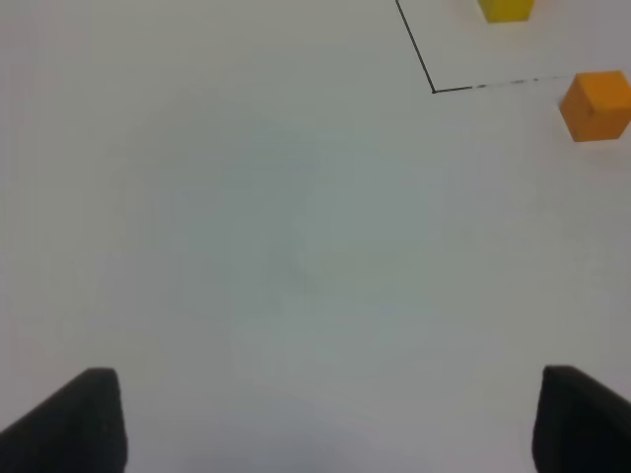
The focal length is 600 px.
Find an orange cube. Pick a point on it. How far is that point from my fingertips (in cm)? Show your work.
Where the fingertips would meet: at (337, 385), depth ≈ 12.4 cm
Orange cube: at (596, 104), depth ≈ 47.7 cm
Forward = object depth − fingertip depth = 47.7 − 12.4 = 35.3 cm
Right of the fingertips ≈ 21.5 cm
Down from the fingertips ≈ -13.7 cm
Distance = √(forward² + right² + down²) = √(35.3² + 21.5² + (-13.7)²) = 43.5 cm
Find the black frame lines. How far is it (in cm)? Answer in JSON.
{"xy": [414, 44], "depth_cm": 56.6}
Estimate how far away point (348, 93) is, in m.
0.529
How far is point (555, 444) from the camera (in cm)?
11.5
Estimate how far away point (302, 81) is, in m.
0.535
